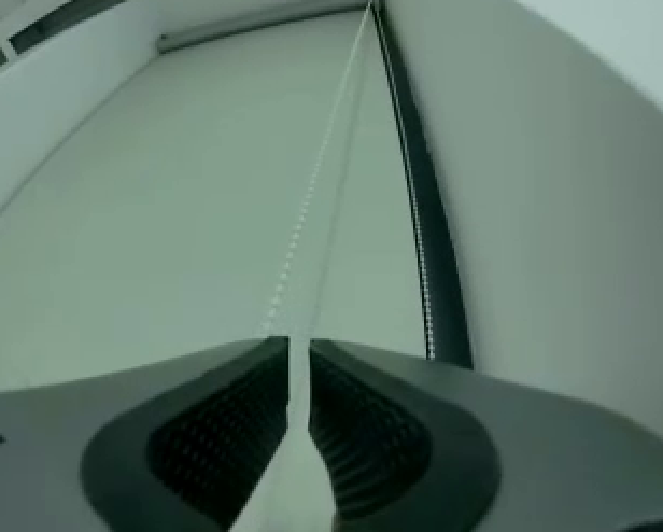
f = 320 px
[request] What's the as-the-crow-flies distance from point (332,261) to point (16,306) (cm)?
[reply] Around 41.6 centimetres
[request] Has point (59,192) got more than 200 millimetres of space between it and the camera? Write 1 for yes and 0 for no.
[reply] 1
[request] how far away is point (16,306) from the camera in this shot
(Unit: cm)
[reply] Around 32.6 centimetres
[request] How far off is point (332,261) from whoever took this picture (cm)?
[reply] Around 31.6 centimetres
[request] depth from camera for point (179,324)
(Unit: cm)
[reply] Around 29.6 centimetres
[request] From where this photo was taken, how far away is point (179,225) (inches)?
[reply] Around 14.6 inches
